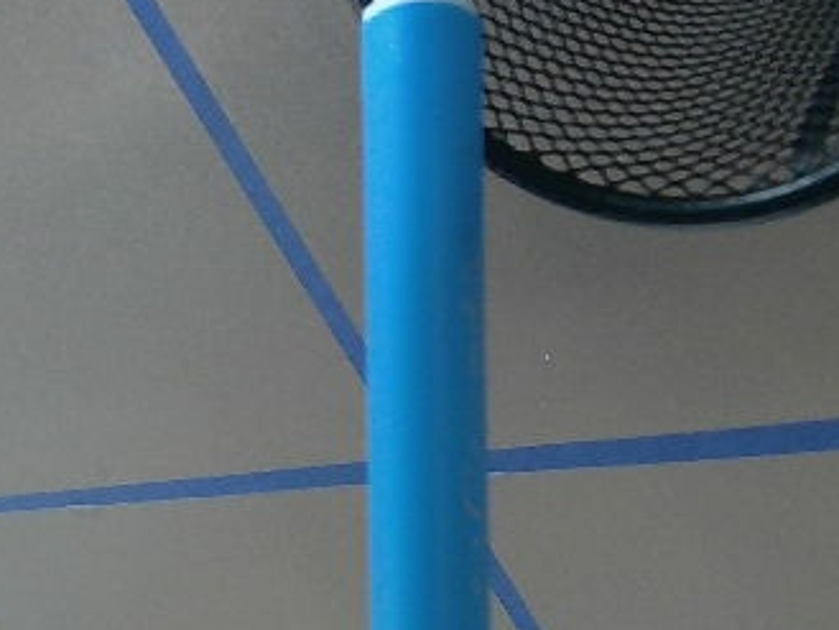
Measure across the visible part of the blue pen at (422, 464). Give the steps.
True span ≈ 1.4 cm
Opposite edges: (369, 465), (486, 463)
Apparent span = √((486 − 369)² + (465 − 463)²) = 117 px
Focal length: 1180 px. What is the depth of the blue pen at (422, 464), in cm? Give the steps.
Depth = focal length × true span ÷ apparent span = 1180 × 1.4 ÷ 117 = 14.1 cm
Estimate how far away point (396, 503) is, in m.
0.14
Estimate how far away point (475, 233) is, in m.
0.14
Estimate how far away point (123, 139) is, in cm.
37.5
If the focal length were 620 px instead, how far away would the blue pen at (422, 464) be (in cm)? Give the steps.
Depth = focal length × true span ÷ apparent span = 620 × 1.4 ÷ 117 = 7.4 cm
